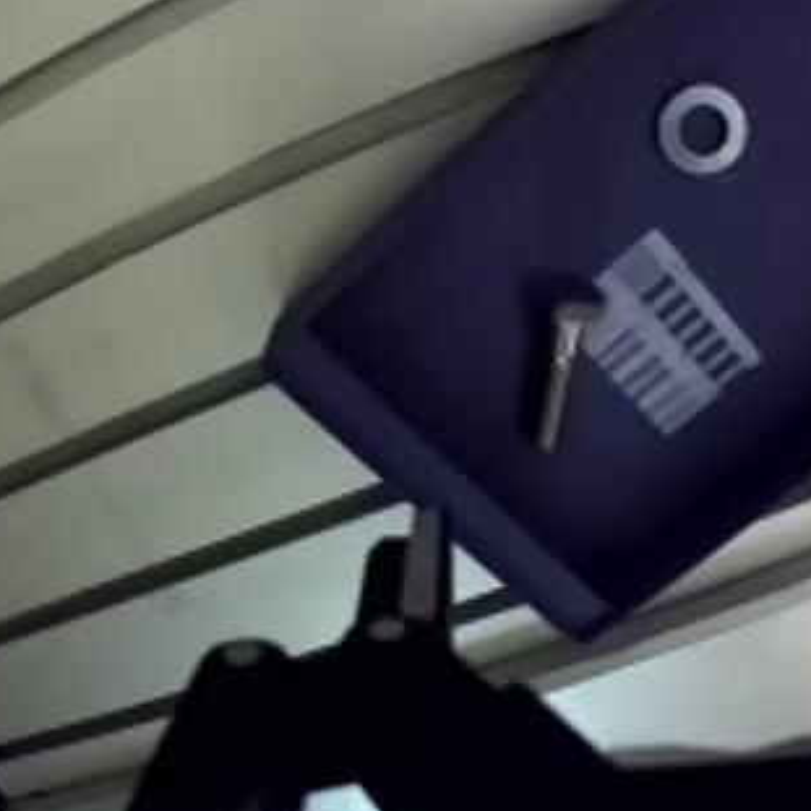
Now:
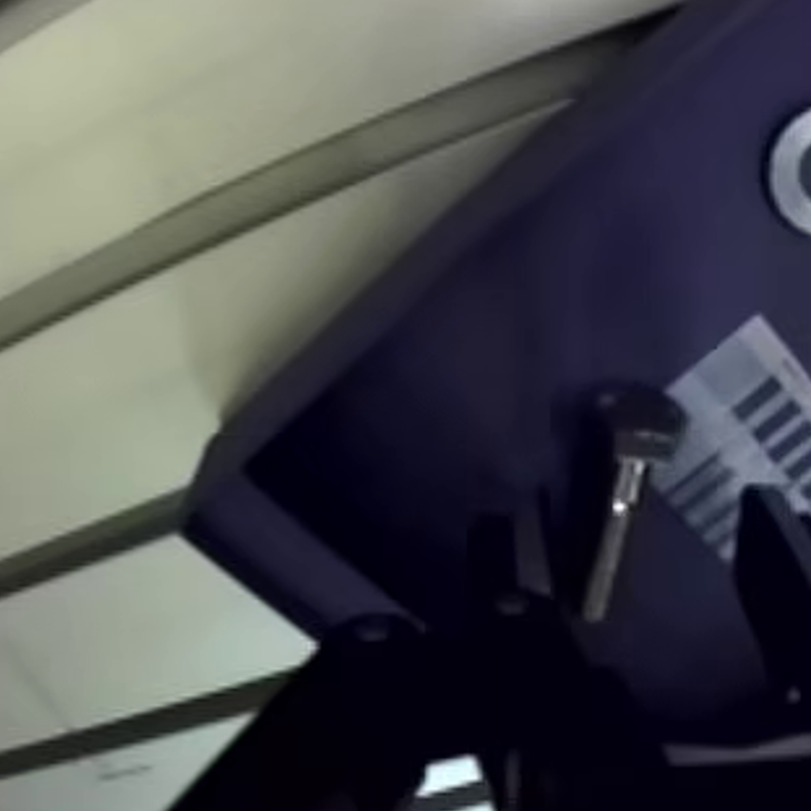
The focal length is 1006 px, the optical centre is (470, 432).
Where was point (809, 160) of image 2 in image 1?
[685, 123]
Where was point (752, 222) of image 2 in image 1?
[647, 166]
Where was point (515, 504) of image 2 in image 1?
[489, 363]
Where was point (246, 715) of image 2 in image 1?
[288, 546]
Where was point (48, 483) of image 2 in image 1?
[152, 357]
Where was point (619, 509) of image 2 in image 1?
[561, 362]
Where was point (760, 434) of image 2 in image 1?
[661, 315]
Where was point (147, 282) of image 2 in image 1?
[236, 208]
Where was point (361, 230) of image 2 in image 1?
[385, 173]
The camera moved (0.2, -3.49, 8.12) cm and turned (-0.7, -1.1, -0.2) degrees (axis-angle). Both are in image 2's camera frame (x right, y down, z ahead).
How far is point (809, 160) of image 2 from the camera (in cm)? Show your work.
Same point in image 1: (685, 123)
Lens distortion: too large to triangulate
Depth by eye: about 15.8 cm
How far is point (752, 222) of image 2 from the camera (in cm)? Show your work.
Same point in image 1: (647, 166)
Lens distortion: too large to triangulate
Depth by eye: about 16.4 cm
